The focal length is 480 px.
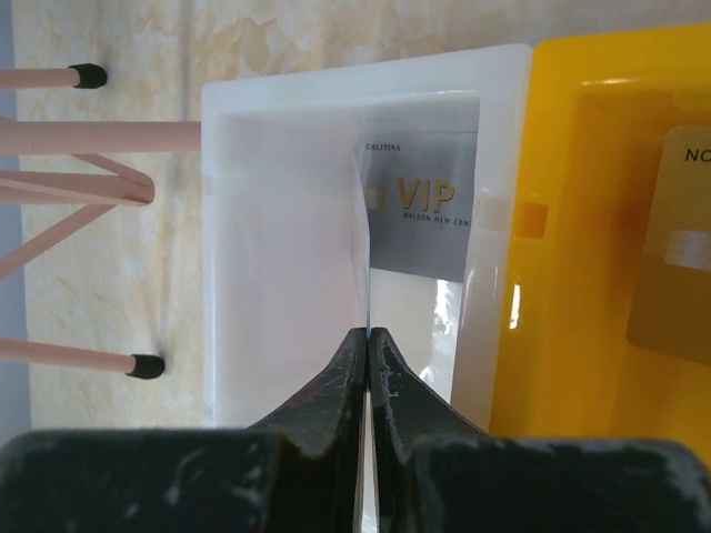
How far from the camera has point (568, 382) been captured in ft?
0.38

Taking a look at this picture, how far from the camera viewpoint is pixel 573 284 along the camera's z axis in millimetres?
106

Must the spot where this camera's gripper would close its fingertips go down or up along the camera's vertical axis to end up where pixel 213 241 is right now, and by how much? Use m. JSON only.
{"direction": "up", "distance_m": 0.031}

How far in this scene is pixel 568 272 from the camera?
103 mm

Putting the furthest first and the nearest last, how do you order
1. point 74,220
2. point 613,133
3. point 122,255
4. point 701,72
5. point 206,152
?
point 122,255 > point 74,220 > point 206,152 > point 613,133 > point 701,72

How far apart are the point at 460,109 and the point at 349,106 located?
0.103ft

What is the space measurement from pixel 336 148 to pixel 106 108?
0.31 metres

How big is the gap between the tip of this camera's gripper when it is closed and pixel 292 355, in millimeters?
72

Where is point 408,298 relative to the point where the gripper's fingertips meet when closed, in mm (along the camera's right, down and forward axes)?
(19, -7, 64)

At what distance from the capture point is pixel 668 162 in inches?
4.26

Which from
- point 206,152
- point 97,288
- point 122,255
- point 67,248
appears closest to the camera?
point 206,152

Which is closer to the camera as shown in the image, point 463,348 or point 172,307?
point 463,348

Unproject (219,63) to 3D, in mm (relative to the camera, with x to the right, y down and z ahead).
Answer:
(-83, -125, 300)

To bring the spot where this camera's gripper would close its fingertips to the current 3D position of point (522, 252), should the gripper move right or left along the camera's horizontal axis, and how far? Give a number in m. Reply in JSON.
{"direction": "right", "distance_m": 0.030}

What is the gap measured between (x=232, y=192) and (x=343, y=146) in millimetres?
56

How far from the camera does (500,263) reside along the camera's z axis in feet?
0.34

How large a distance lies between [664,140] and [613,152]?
1.6 cm

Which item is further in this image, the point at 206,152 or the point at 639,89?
the point at 206,152

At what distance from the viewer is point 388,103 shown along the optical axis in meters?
0.12

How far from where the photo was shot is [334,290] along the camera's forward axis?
0.22 meters

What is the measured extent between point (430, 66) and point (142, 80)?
0.33m

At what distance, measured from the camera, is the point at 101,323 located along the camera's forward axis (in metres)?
0.48

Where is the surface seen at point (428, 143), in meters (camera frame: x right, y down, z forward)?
(0.029, -0.048, 0.188)

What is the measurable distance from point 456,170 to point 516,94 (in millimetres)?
83

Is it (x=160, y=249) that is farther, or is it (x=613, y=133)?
(x=160, y=249)

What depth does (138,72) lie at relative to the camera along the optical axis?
37.3 centimetres

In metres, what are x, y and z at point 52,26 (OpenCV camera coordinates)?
(-0.295, -0.235, 0.483)
